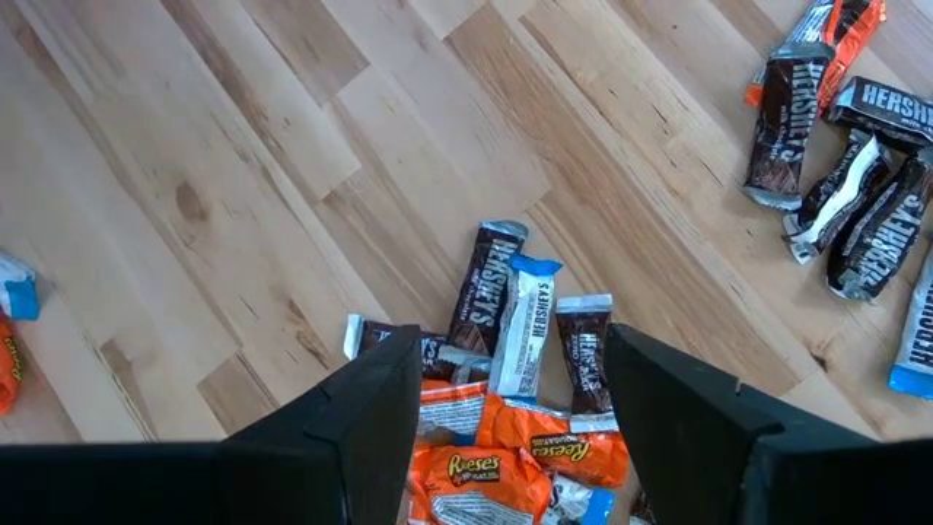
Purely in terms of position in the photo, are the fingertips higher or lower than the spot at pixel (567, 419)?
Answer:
The fingertips are higher in the photo.
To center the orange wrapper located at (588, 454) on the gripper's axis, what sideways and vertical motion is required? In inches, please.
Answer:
Shift 2.0 inches to the right and 5.2 inches down.
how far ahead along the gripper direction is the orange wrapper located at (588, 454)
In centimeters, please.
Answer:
Looks like 11.0 centimeters.
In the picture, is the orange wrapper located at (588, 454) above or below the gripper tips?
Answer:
In the picture, the orange wrapper located at (588, 454) is below the gripper tips.
